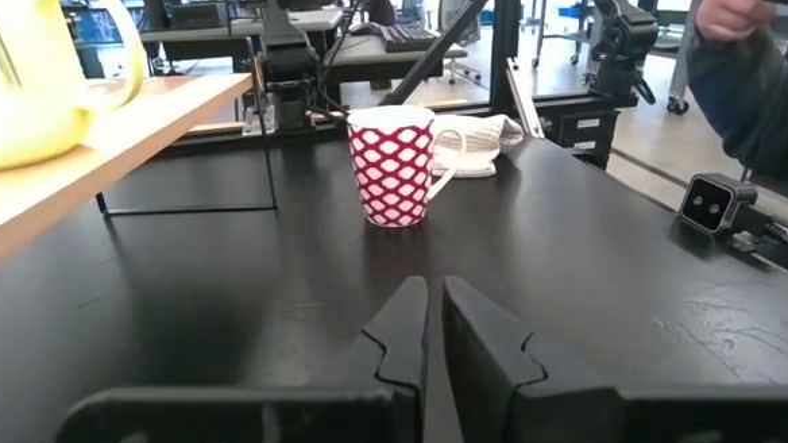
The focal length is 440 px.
Question: Give the lateral move that would center the gripper on the patterned mug. Measure in centimeters. Answer in JSON. Count right as positive.
Answer: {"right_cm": -1.3}

Question: How far does the hand have to reach forward to get level with the patterned mug in centimeters? Answer in JSON.
Answer: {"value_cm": 30.0}

